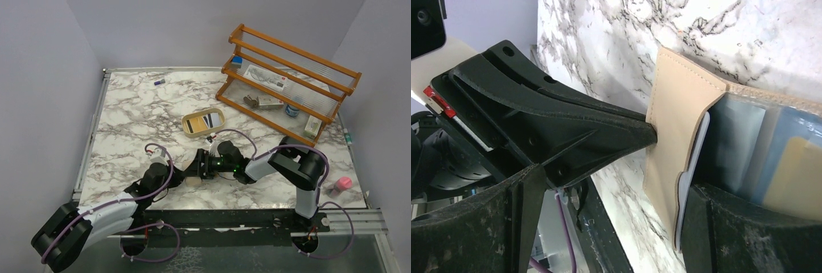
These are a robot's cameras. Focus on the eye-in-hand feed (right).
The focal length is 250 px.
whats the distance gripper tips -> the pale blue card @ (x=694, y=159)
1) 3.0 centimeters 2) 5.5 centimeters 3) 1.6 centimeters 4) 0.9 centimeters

2

